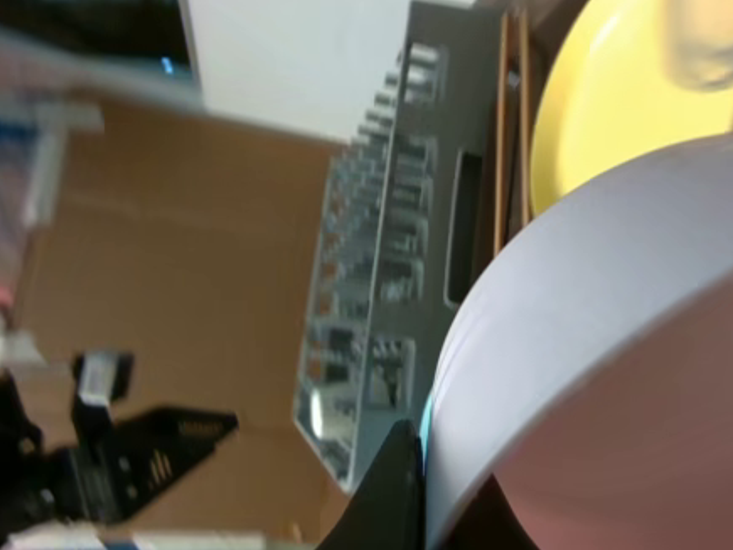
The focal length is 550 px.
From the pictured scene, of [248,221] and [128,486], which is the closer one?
[128,486]

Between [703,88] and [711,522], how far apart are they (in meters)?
0.20

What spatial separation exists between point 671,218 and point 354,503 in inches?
2.18

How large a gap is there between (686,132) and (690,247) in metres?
0.24

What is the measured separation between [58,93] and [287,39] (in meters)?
0.53

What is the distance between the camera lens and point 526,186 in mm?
410

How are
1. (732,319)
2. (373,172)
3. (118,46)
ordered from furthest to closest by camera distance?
(118,46), (373,172), (732,319)

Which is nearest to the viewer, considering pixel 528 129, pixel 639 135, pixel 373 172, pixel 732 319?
pixel 732 319

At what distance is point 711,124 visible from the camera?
237mm

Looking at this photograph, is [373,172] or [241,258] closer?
[373,172]

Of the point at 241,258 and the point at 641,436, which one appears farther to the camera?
the point at 241,258

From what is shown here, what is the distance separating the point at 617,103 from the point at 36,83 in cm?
110.8

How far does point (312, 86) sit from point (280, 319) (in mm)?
456

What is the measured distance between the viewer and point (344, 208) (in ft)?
3.18

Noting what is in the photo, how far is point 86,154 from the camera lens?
3.549ft

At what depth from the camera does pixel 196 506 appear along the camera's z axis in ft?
3.48

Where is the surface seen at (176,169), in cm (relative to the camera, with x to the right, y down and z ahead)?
(-37.0, -20.8, 111.3)

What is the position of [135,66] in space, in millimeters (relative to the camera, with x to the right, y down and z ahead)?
(-445, -405, 1100)

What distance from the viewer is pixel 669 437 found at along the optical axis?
13.3 cm

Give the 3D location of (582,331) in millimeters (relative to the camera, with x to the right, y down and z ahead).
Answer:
(27, 7, 65)

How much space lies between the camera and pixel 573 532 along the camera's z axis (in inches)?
5.07

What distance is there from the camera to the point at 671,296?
57mm

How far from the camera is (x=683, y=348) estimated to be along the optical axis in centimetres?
12.4
